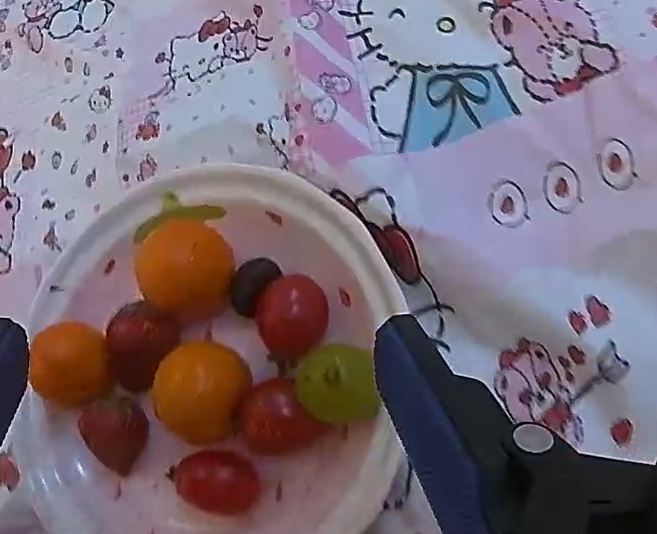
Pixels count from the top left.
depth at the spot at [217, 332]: 26 centimeters
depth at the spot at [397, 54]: 24 centimeters
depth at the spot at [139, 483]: 25 centimeters
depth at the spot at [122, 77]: 31 centimeters
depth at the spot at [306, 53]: 25 centimeters
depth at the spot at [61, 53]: 34 centimeters
